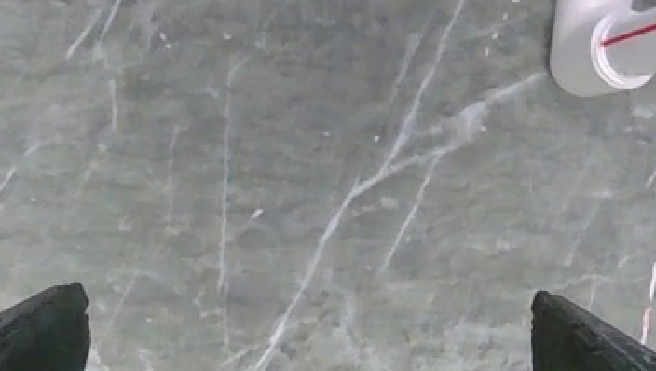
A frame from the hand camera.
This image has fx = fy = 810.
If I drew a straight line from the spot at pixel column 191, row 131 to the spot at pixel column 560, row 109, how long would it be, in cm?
17.4
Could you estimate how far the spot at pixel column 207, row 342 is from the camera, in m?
0.343
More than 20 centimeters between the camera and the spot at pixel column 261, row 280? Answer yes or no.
Yes.
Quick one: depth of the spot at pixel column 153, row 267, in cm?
33.8
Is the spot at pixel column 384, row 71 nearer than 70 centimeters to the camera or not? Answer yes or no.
Yes.
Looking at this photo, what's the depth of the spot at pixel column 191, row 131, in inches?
13.4
